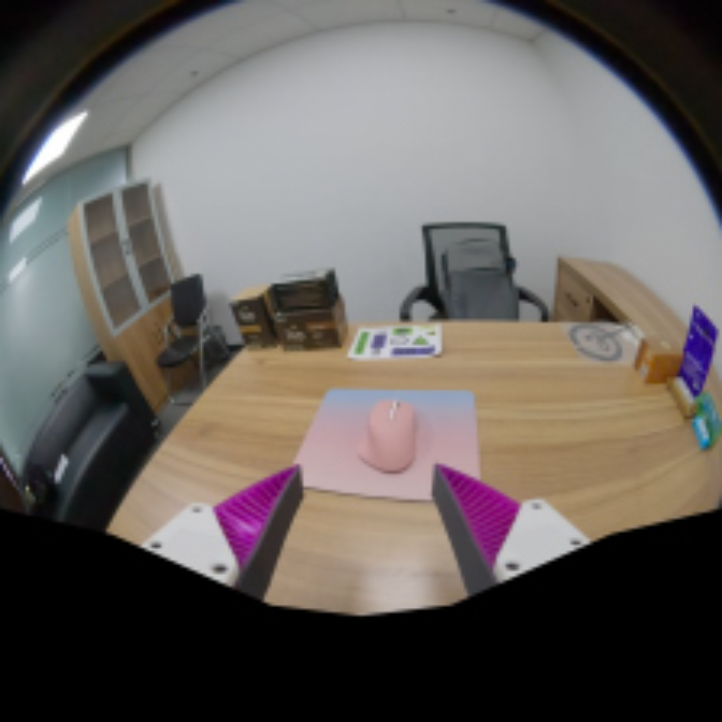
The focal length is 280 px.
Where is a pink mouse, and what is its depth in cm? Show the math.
Location: (388, 443)
Opposite edges: (365, 436), (414, 436)
Size in the image = 414 − 365 = 49 px
True size ≈ 6.6 cm
Distance = focal length × true size / size in the image = 280 × 6.6 / 49 = 37.7 cm
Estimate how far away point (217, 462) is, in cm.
40.3
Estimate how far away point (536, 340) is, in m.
0.54
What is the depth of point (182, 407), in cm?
179.9
